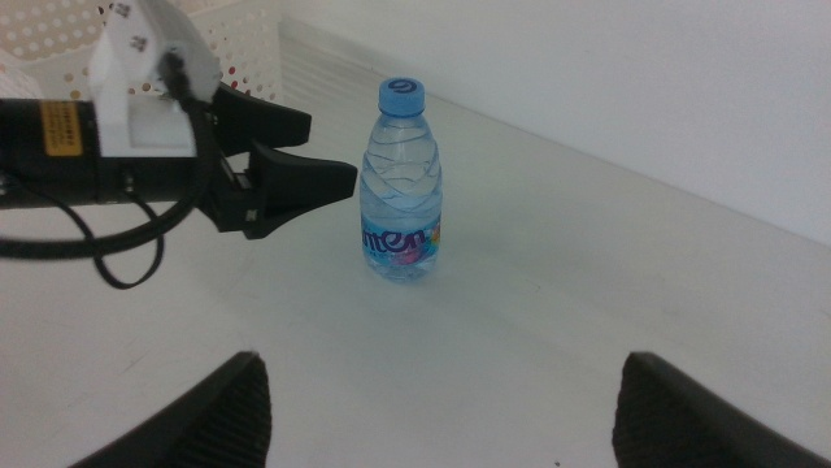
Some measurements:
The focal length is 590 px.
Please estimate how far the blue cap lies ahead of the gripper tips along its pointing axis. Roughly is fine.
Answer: 31 cm.
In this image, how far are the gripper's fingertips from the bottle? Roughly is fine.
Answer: 32 cm.
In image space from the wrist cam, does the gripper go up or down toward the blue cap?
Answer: Up.
